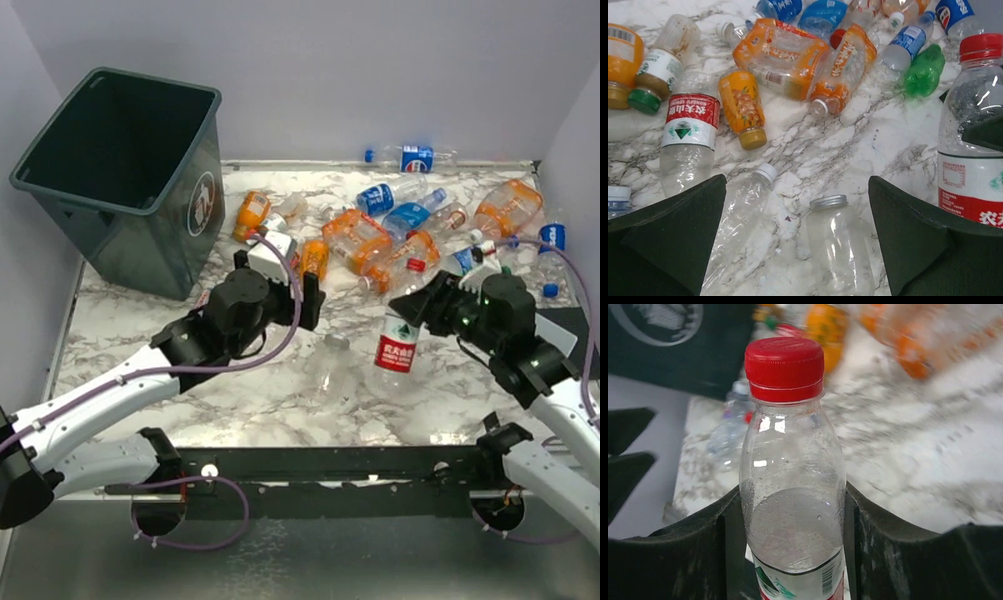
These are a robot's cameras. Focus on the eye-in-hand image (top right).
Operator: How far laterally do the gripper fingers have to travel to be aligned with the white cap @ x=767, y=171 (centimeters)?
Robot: 5.0 centimeters left
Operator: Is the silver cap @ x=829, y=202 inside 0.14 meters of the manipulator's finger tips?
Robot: no
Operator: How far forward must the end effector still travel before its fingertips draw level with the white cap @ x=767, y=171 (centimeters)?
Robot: 11.8 centimeters
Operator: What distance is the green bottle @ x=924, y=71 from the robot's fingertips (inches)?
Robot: 15.3 inches
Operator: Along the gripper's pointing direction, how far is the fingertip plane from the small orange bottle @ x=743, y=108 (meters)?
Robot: 0.186 meters
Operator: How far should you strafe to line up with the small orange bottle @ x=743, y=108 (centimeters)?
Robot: 8.4 centimeters left
